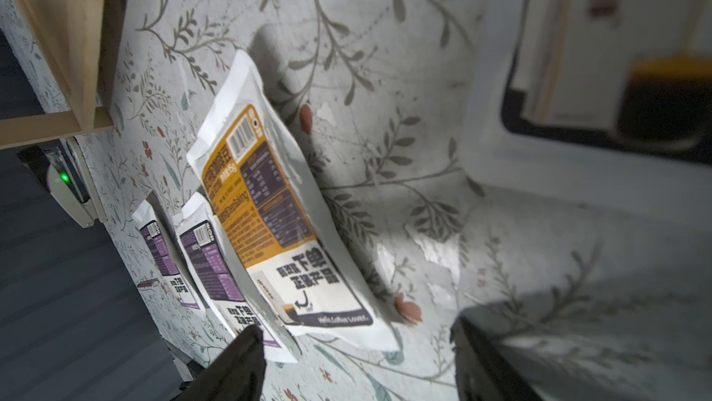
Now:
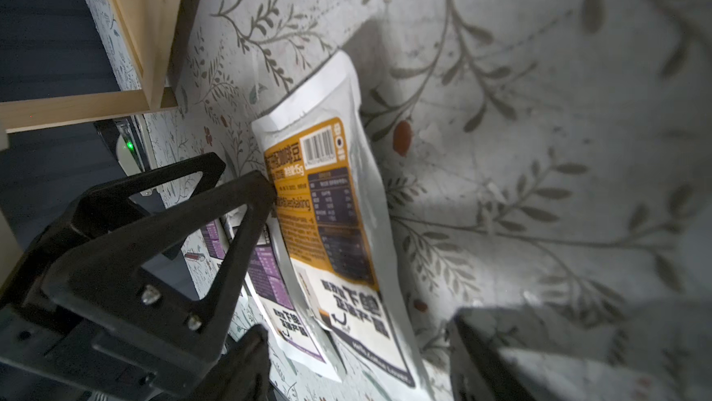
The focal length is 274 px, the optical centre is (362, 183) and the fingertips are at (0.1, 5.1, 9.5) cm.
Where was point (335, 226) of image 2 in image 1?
[270, 199]
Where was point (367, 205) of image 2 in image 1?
[290, 166]
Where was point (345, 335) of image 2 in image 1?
[309, 316]
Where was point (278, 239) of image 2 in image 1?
[222, 236]
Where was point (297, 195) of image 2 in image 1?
[236, 194]
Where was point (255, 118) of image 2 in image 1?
[189, 123]
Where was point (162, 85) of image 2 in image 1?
[93, 104]
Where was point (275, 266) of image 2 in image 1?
[222, 261]
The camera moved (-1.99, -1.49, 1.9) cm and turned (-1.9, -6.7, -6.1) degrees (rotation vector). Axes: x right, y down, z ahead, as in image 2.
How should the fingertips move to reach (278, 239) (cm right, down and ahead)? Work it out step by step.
Match in image 1: (222, 236)
Lens distortion: small
With the camera's turn undone = (222, 236) rotated by (1.9, 6.7, 6.1) degrees = (257, 212)
Parallax in y = 212 − 239 = -27 px
Pixels from centre = 212 − 183 = 29 px
Depth = (focal length × move down − pixels from centre × move ahead) ÷ parallax = (274 × (-1.49) − 29 × 1.9) ÷ (-27) = (-408.26 − 55.1) ÷ (-27) = -463.36 ÷ (-27) = 17.2 cm
Right of the camera ≈ -5.3 cm
Down from the camera ≈ 3.3 cm
Offset = (right, down, depth) − fingertips = (-5.3, 3.3, 17.2) − (0.1, 5.1, 9.5) = (-5.4, -1.8, 7.7) cm
Between the fingers? no
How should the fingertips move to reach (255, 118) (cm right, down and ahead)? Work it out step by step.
Match in image 1: (189, 123)
Lens distortion: small
With the camera's turn undone = (189, 123) rotated by (1.9, 6.7, 6.1) degrees = (237, 102)
Parallax in x = 237 − 255 = -18 px
Pixels from centre = 237 − 362 = -125 px
Depth = (focal length × move right − pixels from centre × move ahead) ÷ parallax = (274 × (-1.99) − (-125) × 1.9) ÷ (-18) = (-545.26 − (-237.5)) ÷ (-18) = -307.76 ÷ (-18) = 17.1 cm
Right of the camera ≈ -6.7 cm
Down from the camera ≈ -3.8 cm
Offset = (right, down, depth) − fingertips = (-6.7, -3.8, 17.1) − (0.1, 5.1, 9.5) = (-6.8, -8.9, 7.6) cm
Between the fingers? no
